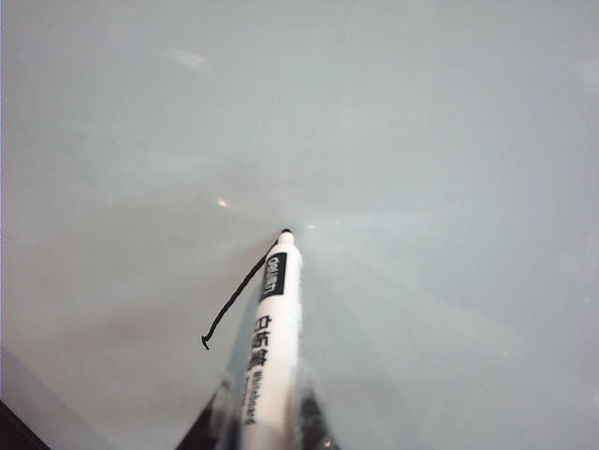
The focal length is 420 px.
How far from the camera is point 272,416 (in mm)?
84
